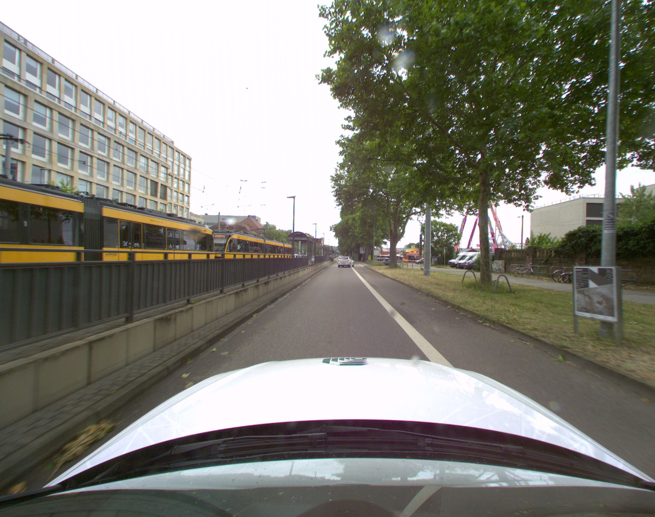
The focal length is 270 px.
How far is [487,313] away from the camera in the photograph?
617 cm

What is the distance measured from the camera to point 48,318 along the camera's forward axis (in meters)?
2.79

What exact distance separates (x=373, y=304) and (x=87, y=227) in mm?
12488

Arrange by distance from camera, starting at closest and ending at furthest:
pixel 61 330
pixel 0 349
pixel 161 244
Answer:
pixel 0 349, pixel 61 330, pixel 161 244

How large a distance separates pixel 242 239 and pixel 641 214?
3829 centimetres

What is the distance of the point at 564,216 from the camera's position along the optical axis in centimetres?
5512

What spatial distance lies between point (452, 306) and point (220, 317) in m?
6.30

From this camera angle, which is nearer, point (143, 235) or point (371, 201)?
point (143, 235)

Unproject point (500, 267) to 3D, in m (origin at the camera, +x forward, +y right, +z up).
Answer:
(24.64, 16.26, -0.86)

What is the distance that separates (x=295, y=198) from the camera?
56.4 ft

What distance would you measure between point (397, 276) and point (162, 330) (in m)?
16.2

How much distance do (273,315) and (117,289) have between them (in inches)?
151

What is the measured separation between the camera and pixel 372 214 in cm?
3906

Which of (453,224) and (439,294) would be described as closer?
(439,294)

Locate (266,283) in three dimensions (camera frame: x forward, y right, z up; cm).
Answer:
(1000, -217, -87)

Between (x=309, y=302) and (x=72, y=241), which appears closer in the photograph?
(x=309, y=302)

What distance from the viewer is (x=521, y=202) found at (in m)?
14.9

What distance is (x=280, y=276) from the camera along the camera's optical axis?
12.5m

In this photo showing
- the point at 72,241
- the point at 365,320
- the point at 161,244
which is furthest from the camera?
the point at 161,244

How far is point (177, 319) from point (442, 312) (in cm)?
615

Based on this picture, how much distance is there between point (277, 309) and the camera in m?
7.77

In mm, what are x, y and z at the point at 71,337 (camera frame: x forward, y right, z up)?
(3126, -2776, -846)

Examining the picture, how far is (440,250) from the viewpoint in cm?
5017
